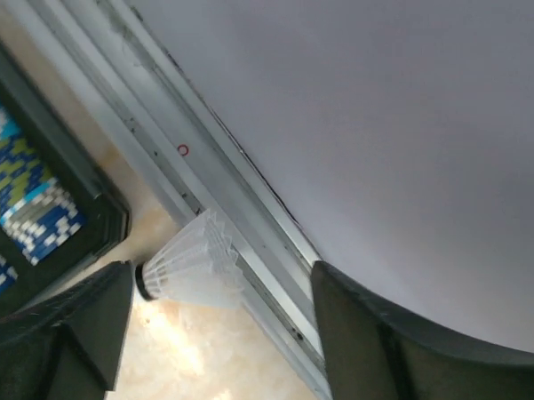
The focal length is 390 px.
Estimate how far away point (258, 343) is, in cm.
28.2
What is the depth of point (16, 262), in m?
0.214
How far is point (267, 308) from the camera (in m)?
0.294
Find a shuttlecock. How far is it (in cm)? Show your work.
Position in the image: (193, 275)
Edges: (187, 302), (195, 218)
Apparent size = √((195 - 187)² + (302 - 218)²) = 84 px
Real size ≈ 5.1 cm
Depth = focal length × real size / apparent size = 390 × 5.1 / 84 = 23.7 cm
